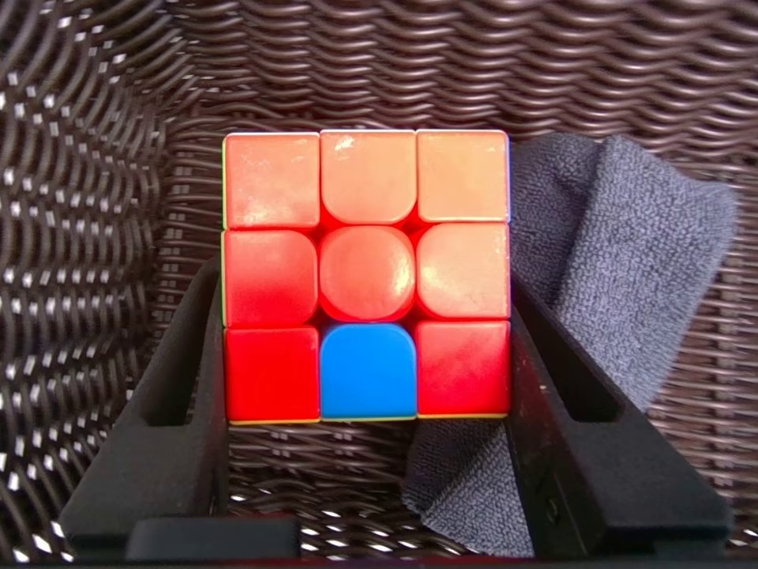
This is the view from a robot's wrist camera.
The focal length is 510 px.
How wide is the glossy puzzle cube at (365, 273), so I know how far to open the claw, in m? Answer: I'd put it at 0.060 m.
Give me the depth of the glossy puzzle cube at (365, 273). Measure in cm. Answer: Depth: 10.5 cm.
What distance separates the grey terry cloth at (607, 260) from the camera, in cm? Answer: 13.5 cm.
